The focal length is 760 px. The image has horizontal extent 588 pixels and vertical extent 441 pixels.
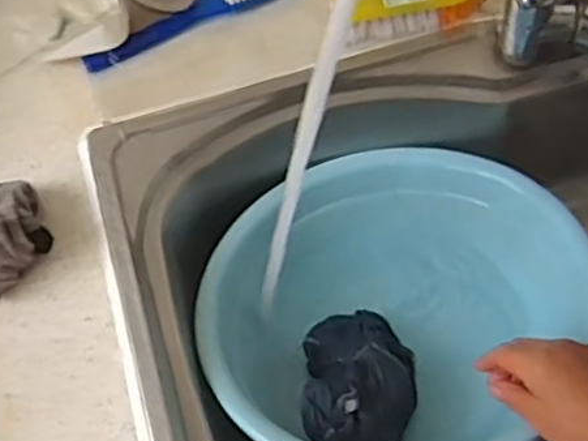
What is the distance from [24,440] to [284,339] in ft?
0.86

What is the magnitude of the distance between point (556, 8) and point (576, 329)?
0.910 ft

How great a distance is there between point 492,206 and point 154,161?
1.019ft

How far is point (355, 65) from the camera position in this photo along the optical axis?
2.405ft

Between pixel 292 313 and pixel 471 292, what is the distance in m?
0.18

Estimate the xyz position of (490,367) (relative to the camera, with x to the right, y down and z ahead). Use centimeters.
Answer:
(15.5, 11.5, 57.7)

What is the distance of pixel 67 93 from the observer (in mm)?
742

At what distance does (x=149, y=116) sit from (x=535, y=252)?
37.2 cm

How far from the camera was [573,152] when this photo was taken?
32.99 inches

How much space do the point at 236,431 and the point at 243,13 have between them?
402mm

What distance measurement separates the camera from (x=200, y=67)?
2.451 feet

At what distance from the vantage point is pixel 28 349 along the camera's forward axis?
627 mm

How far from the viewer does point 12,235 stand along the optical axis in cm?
61.5

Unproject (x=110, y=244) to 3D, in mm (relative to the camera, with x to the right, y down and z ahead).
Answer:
(-150, 23, 656)

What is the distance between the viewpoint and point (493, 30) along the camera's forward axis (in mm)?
716

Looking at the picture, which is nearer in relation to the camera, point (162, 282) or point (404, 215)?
point (162, 282)

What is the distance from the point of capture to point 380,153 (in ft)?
2.49

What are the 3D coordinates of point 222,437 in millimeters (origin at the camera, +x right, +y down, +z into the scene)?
(-56, 174, 600)

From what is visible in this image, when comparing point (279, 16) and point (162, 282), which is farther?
point (279, 16)

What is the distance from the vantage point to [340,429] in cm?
61.4
